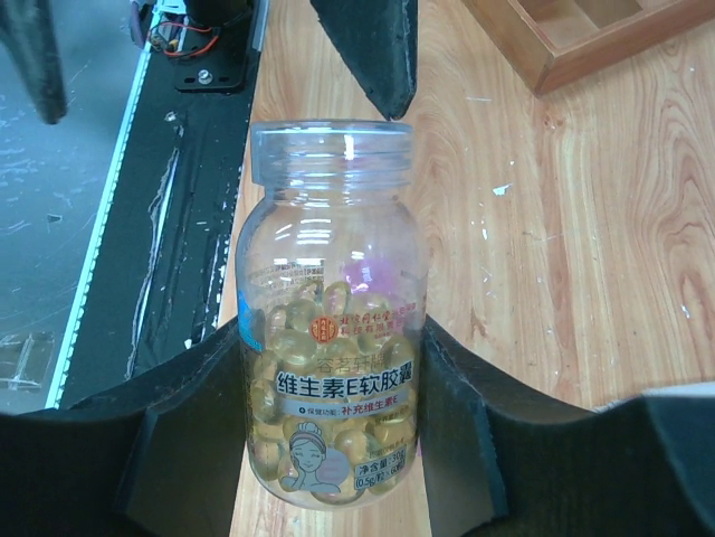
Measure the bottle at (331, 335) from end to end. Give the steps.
Actual span ≈ 8.9 cm
Edge pixels: (331, 121), (331, 509)
Span in the image = 509 − 121 = 388 px
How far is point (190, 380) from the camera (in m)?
0.088
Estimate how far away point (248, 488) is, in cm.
30.3
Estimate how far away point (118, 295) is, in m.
0.361
